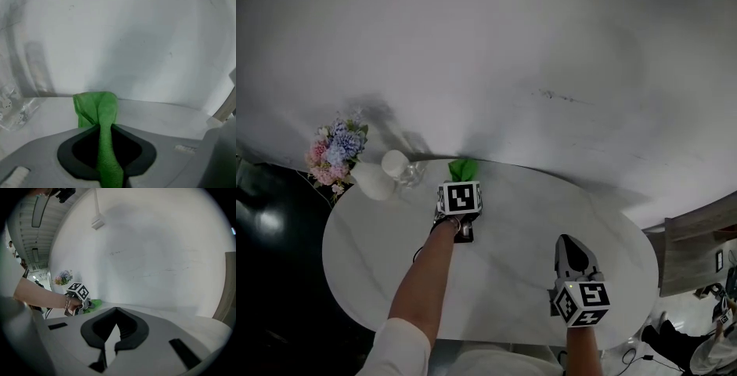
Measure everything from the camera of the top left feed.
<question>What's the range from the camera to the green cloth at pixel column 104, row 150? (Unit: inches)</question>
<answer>Depth: 3.6 in.</answer>
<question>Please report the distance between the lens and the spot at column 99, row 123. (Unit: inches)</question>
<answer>Approximately 4.1 in.</answer>
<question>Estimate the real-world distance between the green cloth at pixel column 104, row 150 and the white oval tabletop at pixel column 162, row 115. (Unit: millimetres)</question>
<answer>About 145 mm, straight-line.</answer>
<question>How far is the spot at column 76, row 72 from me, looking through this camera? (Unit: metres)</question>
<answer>Around 0.127 m.</answer>
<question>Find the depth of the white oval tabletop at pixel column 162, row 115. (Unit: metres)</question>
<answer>About 0.166 m from the camera.</answer>
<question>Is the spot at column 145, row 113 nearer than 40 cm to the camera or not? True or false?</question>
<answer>true</answer>
